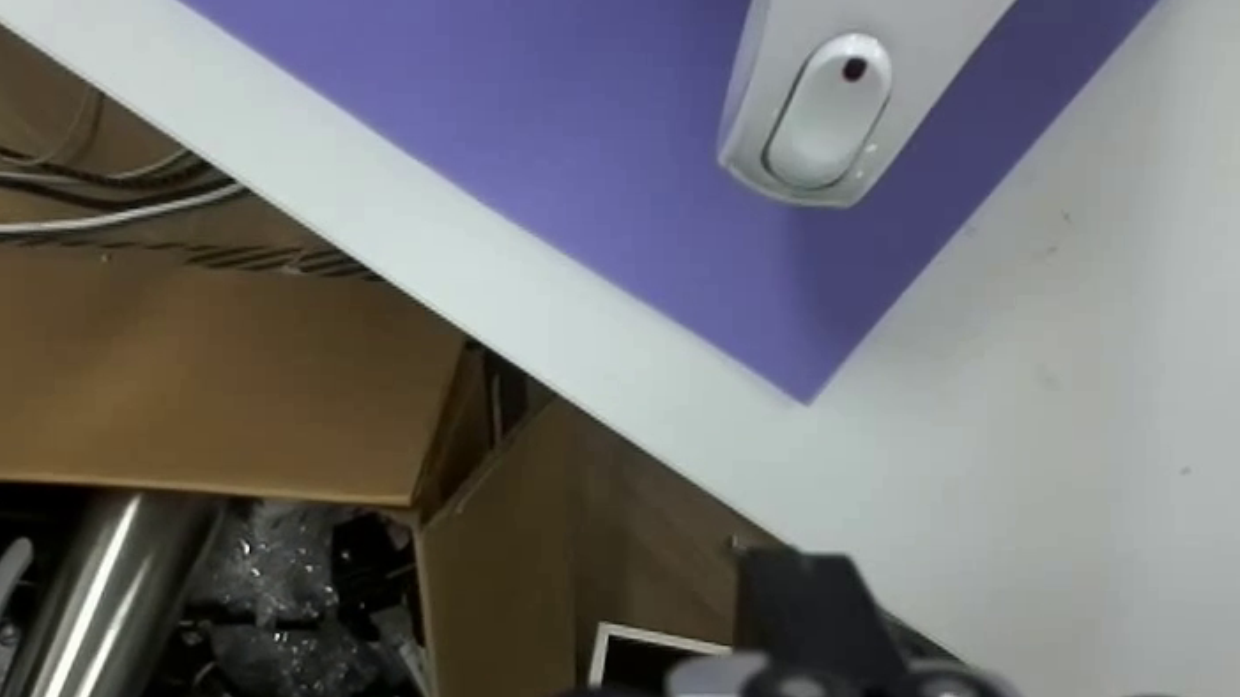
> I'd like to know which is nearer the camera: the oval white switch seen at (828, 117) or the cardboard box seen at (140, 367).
oval white switch
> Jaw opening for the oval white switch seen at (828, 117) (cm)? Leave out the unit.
1.6
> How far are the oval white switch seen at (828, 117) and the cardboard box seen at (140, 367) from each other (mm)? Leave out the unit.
747
